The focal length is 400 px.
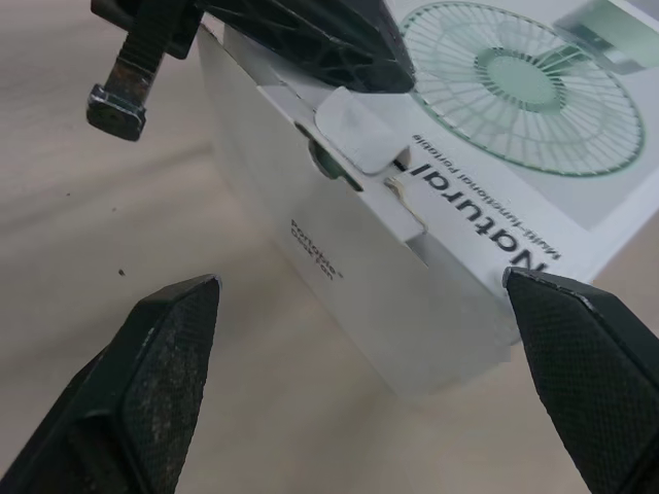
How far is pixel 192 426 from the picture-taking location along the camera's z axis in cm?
8.1

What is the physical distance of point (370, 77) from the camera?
136mm

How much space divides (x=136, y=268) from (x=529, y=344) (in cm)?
16.4

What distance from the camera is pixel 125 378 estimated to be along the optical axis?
5.9 cm

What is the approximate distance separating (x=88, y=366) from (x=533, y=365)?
0.087 metres

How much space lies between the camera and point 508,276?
0.101 metres

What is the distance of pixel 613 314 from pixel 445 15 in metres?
0.161

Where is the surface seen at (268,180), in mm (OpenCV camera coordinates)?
(-27, -30, 172)

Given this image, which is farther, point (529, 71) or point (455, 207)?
point (529, 71)

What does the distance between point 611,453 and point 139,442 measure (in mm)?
74

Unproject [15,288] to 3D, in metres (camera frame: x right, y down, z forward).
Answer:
(-0.131, 0.016, 0.167)

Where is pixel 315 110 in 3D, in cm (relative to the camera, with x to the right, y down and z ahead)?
(-0.5, -4.6, 13.2)

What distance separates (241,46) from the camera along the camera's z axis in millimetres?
143

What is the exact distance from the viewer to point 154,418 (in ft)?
0.213

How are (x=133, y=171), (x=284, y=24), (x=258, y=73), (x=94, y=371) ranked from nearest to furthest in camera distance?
(x=94, y=371)
(x=284, y=24)
(x=258, y=73)
(x=133, y=171)

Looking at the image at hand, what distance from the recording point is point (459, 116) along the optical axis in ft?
0.481

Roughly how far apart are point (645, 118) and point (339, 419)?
18.1cm

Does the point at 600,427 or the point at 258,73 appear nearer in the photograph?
the point at 600,427

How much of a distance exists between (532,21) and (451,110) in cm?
9.6

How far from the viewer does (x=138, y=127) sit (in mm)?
108

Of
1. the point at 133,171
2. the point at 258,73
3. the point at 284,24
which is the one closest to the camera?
the point at 284,24

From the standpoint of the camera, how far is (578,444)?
73 millimetres

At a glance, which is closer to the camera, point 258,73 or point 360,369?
point 258,73
